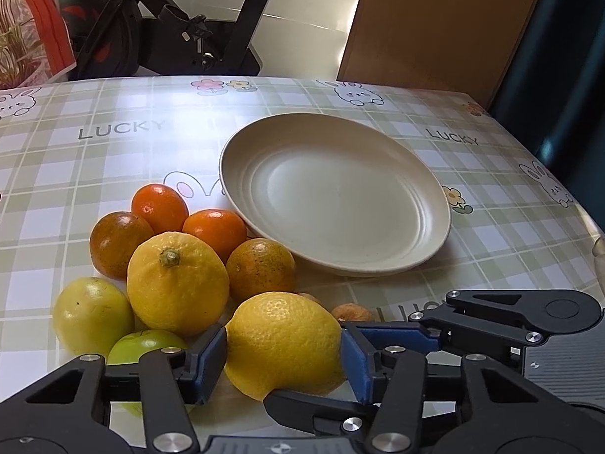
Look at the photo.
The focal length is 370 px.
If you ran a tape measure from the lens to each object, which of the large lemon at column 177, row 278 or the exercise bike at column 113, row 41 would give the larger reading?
The exercise bike
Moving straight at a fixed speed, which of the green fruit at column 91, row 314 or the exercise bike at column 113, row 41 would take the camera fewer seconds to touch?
The green fruit
